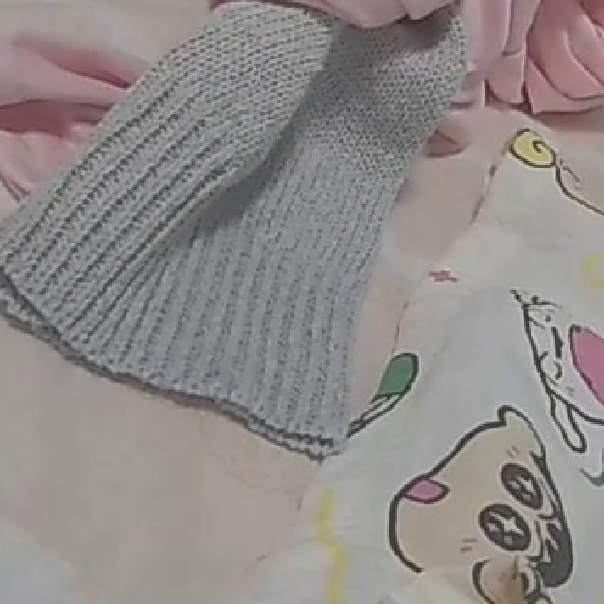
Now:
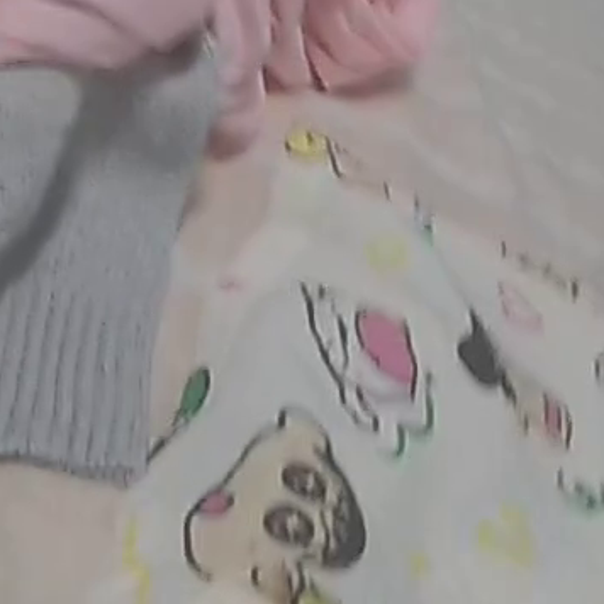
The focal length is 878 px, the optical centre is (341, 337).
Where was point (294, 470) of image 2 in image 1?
[512, 472]
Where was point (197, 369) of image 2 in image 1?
[403, 354]
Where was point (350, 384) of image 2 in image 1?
[561, 399]
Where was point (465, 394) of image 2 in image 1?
out of view
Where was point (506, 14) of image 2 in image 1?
out of view
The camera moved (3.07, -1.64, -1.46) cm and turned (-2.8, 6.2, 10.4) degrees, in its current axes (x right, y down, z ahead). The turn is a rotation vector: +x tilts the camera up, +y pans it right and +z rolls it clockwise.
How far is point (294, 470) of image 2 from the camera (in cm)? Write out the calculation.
Same point in image 1: (512, 472)
Lens distortion: small
Corrected for the turn = (512, 472) rotated by (2.8, -6.2, -10.4) degrees = (432, 403)
Shift in x = 432 - 294 = 138 px
Pixels from centre = 432 - 341 = 91 px
Depth = (focal length × move right - pixels from centre × move ahead) / shift = (878 × 3.07 - 91 × (-1.46)) / 138 = (2695.46 - (-132.86)) / 138 = 2828.32 / 138 = 20.5 cm
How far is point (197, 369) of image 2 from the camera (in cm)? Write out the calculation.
Same point in image 1: (403, 354)
Lens distortion: small
Corrected for the turn = (403, 354) rotated by (2.8, -6.2, -10.4) degrees = (307, 308)
Shift in x = 307 - 197 = 110 px
Pixels from centre = 307 - 341 = -34 px
Depth = (focal length × move right - pixels from centre × move ahead) / shift = (878 × 3.07 - (-34) × (-1.46)) / 110 = (2695.46 - 49.64) / 110 = 2645.82 / 110 = 24.1 cm
